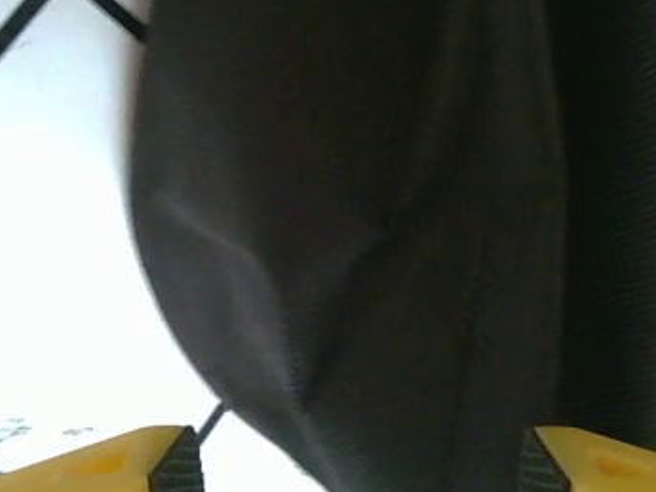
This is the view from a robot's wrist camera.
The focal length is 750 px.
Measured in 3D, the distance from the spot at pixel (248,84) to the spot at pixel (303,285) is 42 mm.
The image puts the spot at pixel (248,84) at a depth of 151 mm.
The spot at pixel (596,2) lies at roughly 155 mm from the camera.
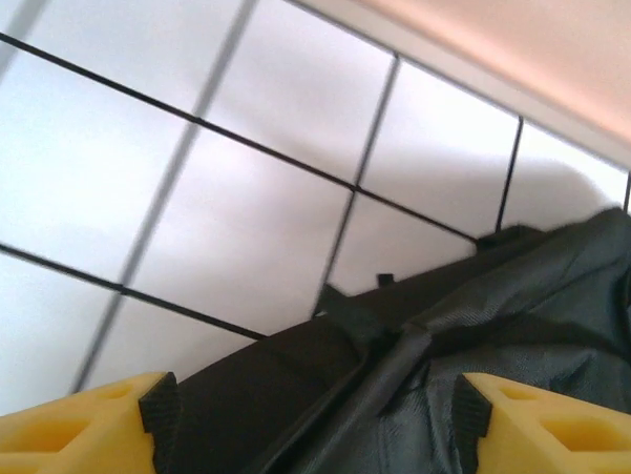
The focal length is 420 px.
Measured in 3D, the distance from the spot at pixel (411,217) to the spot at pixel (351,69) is 101 mm.
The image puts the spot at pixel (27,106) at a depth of 210 mm.
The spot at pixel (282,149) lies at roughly 243 mm from the camera.
